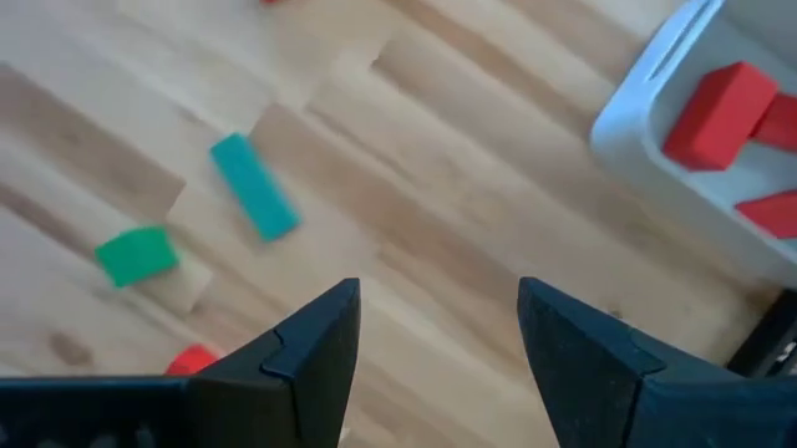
Splitting the photo down the middle, which half would be wrong to throw away if the green bar is needed, left or right? Answer: left
On which side should I place a label so it sits over the green bar, right or left? Answer: left
Were the photo reflected across its horizontal midline, where would the green cube near (137, 253) end up, right or left? Answer: left
